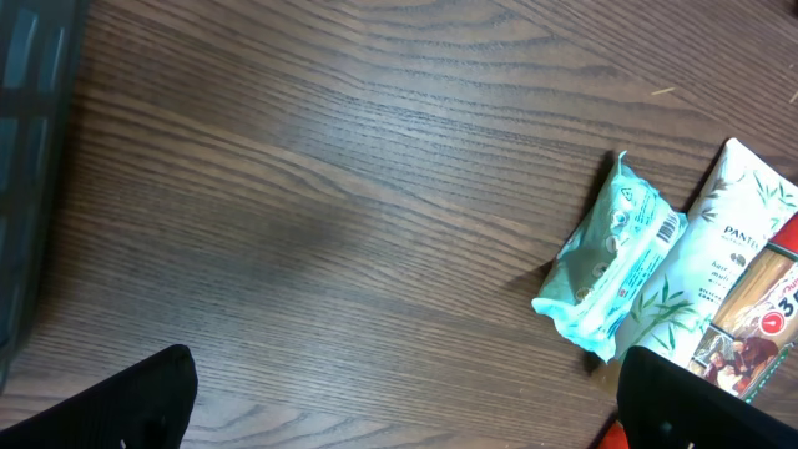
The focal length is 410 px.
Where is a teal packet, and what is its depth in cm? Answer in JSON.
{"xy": [617, 268], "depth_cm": 26.1}
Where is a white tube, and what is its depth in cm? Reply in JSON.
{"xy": [735, 237], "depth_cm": 28.1}
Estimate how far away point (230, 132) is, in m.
0.223
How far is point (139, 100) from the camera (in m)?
0.210
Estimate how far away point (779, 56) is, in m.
0.295
